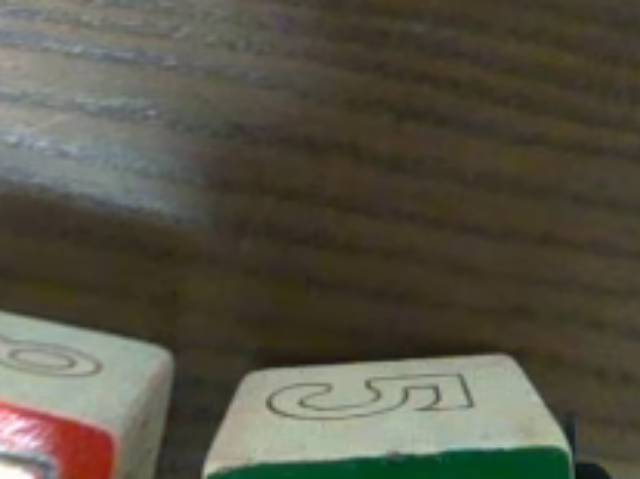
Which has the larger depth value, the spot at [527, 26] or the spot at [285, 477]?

For the spot at [527, 26] versus the spot at [285, 477], the deeper object is the spot at [527, 26].

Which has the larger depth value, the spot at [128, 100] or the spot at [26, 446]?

For the spot at [128, 100] versus the spot at [26, 446], the deeper object is the spot at [128, 100].

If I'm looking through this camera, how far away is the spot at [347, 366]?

The depth of the spot at [347, 366] is 11.0 cm.

